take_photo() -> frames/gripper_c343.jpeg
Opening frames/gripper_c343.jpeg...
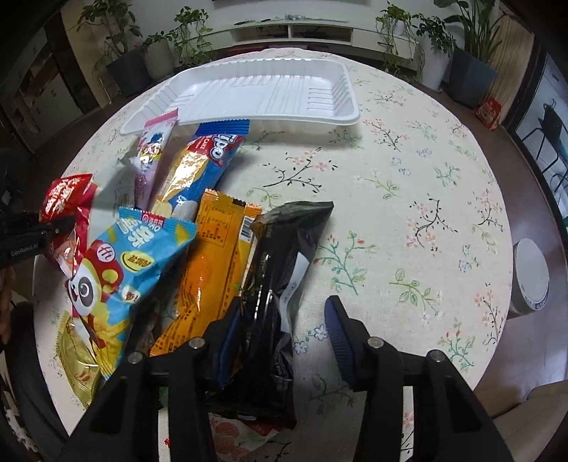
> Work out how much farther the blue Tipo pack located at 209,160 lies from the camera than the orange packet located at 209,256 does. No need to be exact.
Along the depth axis, the blue Tipo pack located at 209,160 lies beyond the orange packet located at 209,256 by 20mm.
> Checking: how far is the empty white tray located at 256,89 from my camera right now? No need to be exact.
The empty white tray located at 256,89 has a depth from the camera of 233mm.
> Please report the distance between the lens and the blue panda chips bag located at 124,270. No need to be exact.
From where the picture was taken, the blue panda chips bag located at 124,270 is about 90mm away.
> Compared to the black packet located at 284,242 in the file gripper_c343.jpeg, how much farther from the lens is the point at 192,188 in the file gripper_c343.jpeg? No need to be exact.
From the camera, the point at 192,188 in the file gripper_c343.jpeg is more distant than the black packet located at 284,242 in the file gripper_c343.jpeg by 22mm.
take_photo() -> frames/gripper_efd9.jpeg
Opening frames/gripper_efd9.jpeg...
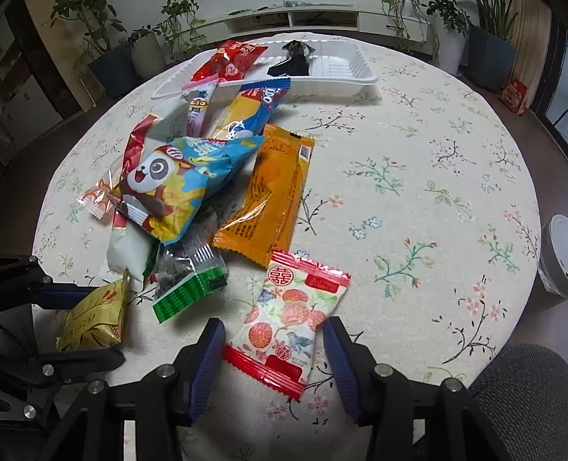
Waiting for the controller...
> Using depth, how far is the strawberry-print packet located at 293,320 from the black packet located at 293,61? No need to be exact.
Going straight from the strawberry-print packet located at 293,320 to the black packet located at 293,61 covers 271mm.
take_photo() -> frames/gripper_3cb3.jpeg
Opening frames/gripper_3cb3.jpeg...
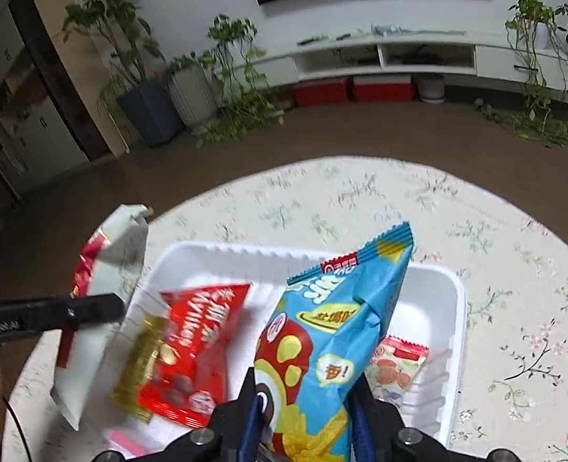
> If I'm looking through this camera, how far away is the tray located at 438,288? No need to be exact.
Relative to the camera, the tray located at 438,288 sits at a depth of 190mm.
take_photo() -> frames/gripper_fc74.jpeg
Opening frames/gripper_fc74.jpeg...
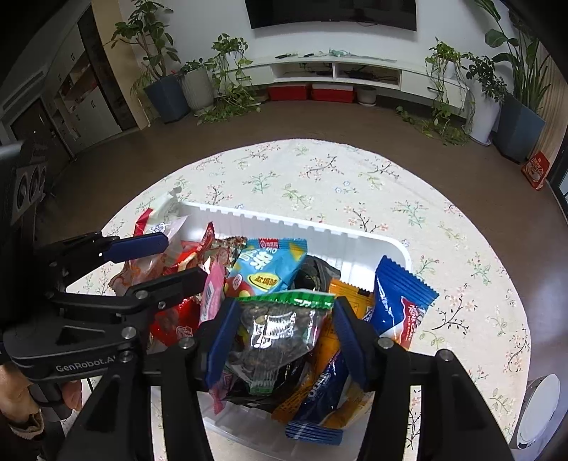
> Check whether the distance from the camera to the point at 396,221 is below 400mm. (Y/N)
Y.
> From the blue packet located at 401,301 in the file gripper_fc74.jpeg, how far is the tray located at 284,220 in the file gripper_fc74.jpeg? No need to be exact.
The straight-line distance between the blue packet located at 401,301 in the file gripper_fc74.jpeg and the tray located at 284,220 in the file gripper_fc74.jpeg is 122mm.
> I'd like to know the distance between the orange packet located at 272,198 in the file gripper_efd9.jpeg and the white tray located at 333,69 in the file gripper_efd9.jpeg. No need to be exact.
Straight-line distance, the orange packet located at 272,198 in the file gripper_efd9.jpeg to the white tray located at 333,69 in the file gripper_efd9.jpeg: 264mm.
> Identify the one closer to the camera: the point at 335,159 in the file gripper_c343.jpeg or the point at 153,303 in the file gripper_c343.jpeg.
Comparing how far the point at 335,159 in the file gripper_c343.jpeg and the point at 153,303 in the file gripper_c343.jpeg are from the camera, the nearer is the point at 153,303 in the file gripper_c343.jpeg.
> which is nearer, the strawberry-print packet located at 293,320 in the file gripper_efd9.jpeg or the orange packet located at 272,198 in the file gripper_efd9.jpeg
In the depth comparison of the strawberry-print packet located at 293,320 in the file gripper_efd9.jpeg and the orange packet located at 272,198 in the file gripper_efd9.jpeg, the closer one is the strawberry-print packet.
